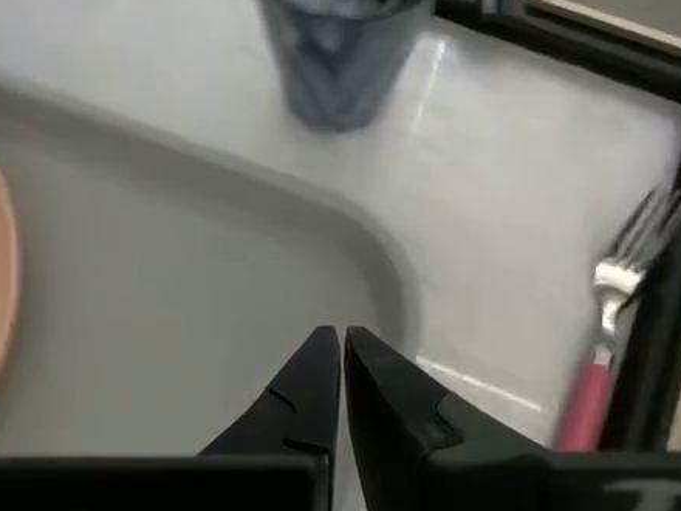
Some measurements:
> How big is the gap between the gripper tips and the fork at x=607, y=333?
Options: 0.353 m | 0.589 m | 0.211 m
0.211 m
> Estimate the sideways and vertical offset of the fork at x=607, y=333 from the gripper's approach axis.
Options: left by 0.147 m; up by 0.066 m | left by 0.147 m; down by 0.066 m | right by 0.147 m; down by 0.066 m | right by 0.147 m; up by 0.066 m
right by 0.147 m; down by 0.066 m
